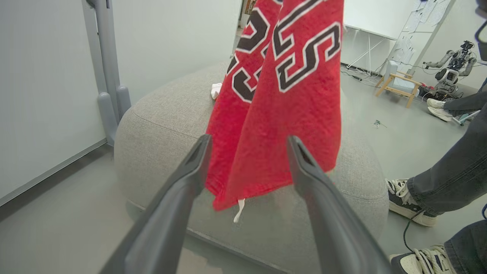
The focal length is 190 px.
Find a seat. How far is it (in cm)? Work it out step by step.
Pixel: (400, 84)
Edge pixels: (382, 77), (415, 93)
Size in pixels = √((415 - 382)² + (93 - 77)²) = 37 px
Real size ≈ 41.3 cm
Depth = focal length · real size / size in pixels = 190 · 41.3 / 37 = 212.1 cm
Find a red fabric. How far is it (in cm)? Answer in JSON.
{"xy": [293, 27], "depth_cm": 14.5}
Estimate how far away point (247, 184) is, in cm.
22.6
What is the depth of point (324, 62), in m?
0.147
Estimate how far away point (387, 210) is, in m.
0.302
